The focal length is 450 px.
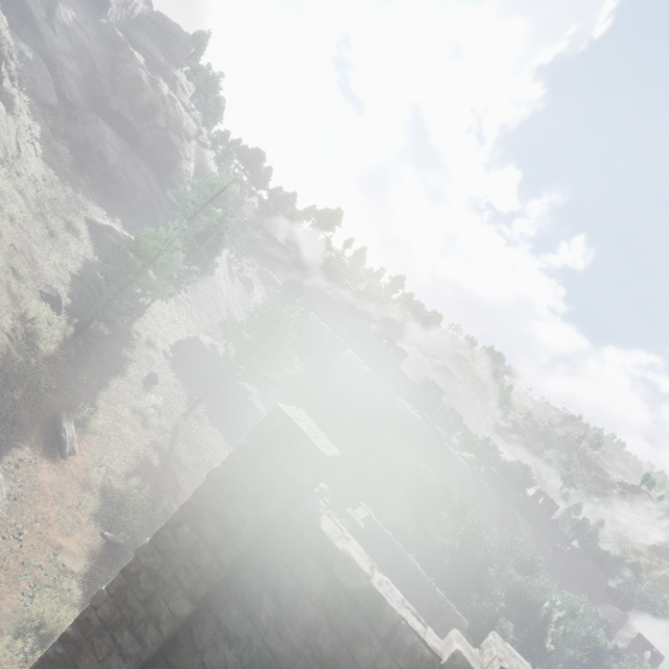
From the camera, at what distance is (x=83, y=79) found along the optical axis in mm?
49679

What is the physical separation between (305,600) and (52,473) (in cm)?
1893

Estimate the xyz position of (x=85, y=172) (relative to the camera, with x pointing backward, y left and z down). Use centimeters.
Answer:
(-4492, 2377, -1568)

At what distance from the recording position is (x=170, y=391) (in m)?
35.8

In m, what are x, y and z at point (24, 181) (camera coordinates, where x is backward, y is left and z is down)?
(-32.32, 21.04, -10.58)

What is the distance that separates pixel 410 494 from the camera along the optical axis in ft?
147

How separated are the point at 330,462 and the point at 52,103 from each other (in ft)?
166

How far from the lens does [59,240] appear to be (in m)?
34.4

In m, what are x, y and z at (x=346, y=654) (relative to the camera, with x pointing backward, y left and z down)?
(-7.06, -0.21, 4.80)

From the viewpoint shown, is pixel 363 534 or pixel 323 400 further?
pixel 323 400

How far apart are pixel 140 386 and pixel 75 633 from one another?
2667 cm

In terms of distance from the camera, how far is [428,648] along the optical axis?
6783 mm

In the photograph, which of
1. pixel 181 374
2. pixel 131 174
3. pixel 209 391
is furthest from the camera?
pixel 131 174

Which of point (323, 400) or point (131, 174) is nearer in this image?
point (323, 400)

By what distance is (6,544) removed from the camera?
17.9 m

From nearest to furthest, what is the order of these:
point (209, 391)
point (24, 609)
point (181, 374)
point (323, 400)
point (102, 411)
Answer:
point (24, 609) → point (102, 411) → point (209, 391) → point (181, 374) → point (323, 400)

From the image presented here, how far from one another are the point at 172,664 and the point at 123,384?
2596cm

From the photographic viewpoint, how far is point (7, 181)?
1195 inches

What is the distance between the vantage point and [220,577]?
760 cm

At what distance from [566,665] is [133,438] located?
205 feet

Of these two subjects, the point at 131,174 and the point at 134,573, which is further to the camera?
the point at 131,174

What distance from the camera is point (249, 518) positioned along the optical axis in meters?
7.59

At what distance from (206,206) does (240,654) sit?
4934cm
